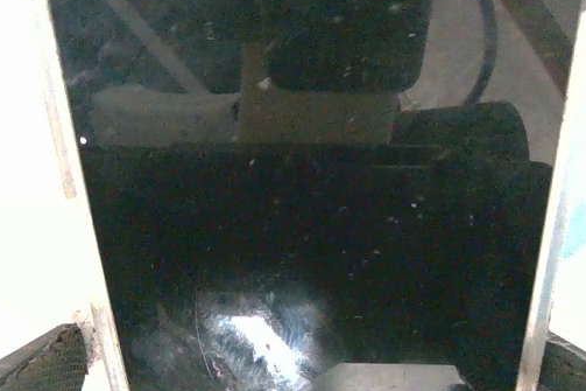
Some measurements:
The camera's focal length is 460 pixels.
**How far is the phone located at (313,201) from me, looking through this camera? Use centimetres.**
8.4 cm

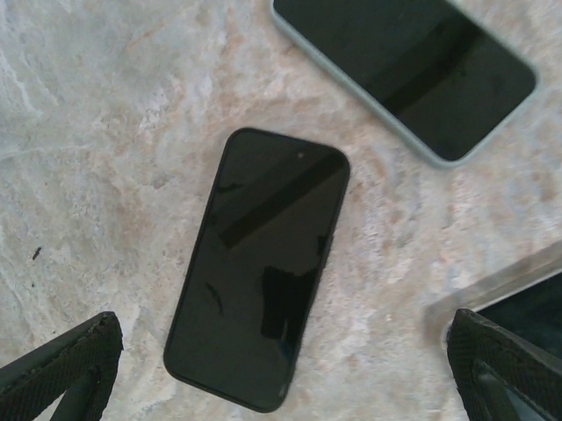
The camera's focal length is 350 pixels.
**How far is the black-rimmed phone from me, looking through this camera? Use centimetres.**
19.4 cm

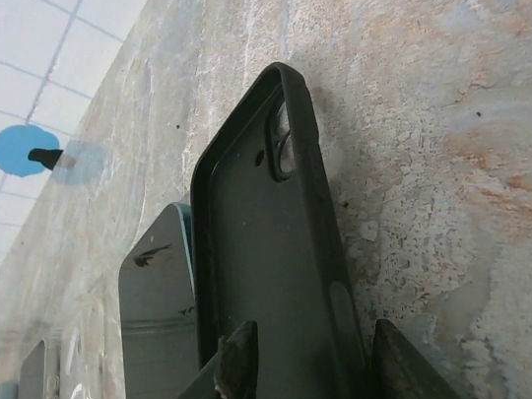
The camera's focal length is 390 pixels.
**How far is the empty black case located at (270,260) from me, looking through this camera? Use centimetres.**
12.4 cm

